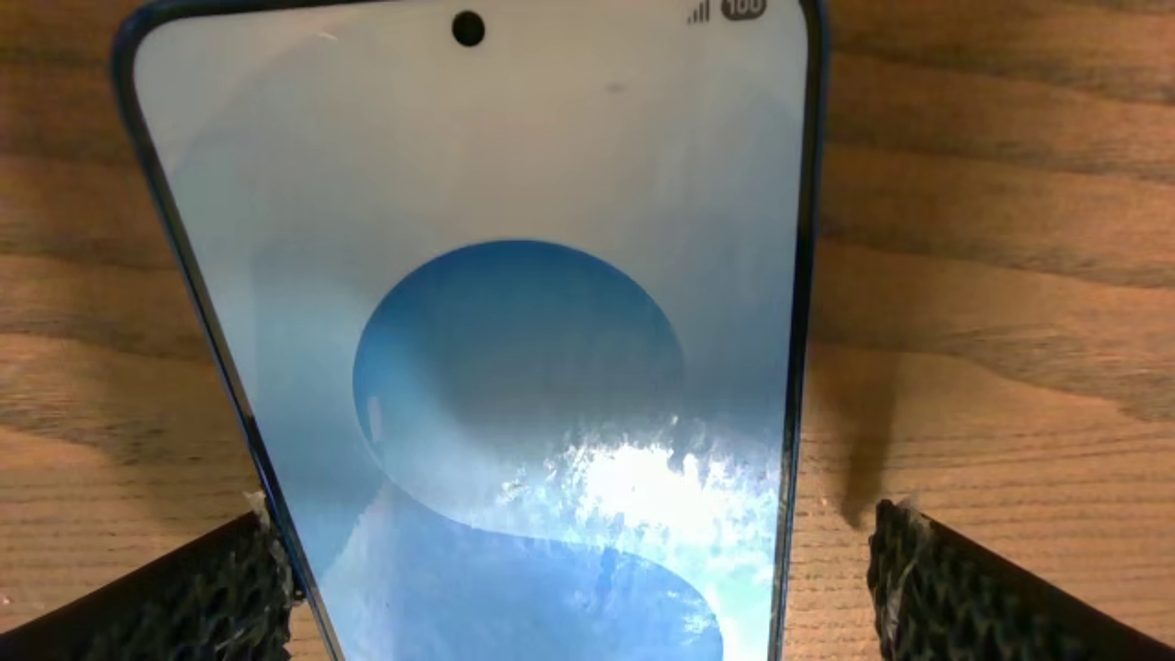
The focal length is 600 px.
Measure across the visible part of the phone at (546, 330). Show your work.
Actual size ≈ 8.4 cm
Edge pixels: (206, 330), (805, 330)
Size in the image = 805 - 206 = 599 px
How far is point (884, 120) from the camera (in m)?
0.076
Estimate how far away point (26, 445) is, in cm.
8.7
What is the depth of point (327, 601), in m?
0.099
